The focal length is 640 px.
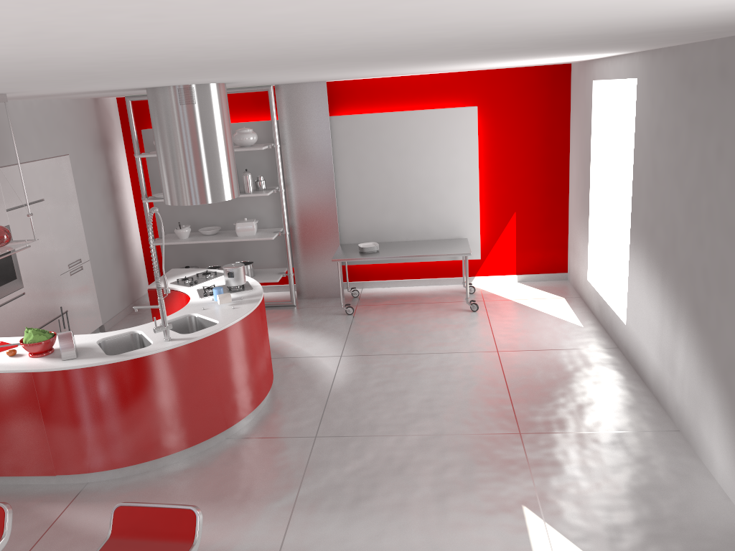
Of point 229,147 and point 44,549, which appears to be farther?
point 229,147

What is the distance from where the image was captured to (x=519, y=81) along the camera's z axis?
7416mm

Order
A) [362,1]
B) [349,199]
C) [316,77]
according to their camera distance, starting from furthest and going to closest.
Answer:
[349,199]
[316,77]
[362,1]

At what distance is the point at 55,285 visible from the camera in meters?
6.45

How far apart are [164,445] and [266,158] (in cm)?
411

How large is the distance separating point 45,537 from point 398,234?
16.4 ft

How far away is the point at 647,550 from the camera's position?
339cm

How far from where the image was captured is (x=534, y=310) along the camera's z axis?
278 inches

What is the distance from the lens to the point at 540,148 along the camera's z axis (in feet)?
25.0

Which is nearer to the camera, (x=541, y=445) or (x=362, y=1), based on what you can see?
(x=362, y=1)

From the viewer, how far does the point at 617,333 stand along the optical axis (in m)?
5.92

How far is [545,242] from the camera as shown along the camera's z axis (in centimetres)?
792

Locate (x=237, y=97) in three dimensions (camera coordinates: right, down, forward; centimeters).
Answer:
(-158, -216, 775)

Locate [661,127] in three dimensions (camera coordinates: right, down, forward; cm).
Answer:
(212, -107, 459)

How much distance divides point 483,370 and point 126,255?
15.7 feet

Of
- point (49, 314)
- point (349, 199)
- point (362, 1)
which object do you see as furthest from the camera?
point (349, 199)

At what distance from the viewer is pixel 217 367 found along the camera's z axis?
4.63m

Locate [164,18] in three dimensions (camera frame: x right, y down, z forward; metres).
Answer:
(-0.37, -0.47, 1.16)

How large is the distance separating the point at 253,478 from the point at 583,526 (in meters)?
2.11

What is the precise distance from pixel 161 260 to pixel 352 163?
9.63 feet

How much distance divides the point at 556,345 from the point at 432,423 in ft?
6.14

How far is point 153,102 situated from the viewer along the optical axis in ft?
16.7

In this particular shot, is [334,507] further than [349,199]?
No
